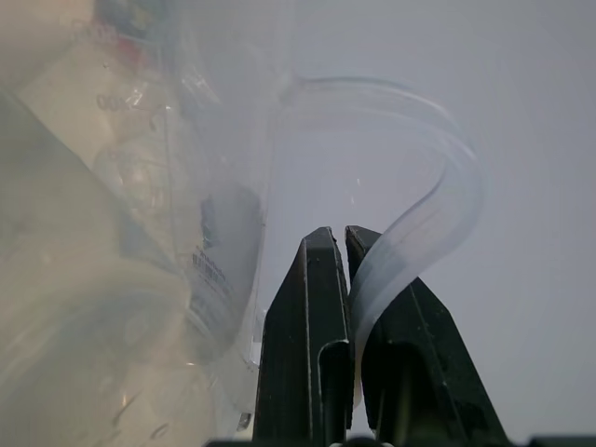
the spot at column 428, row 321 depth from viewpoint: 65 mm
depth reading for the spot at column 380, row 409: 67 mm
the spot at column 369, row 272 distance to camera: 74 mm
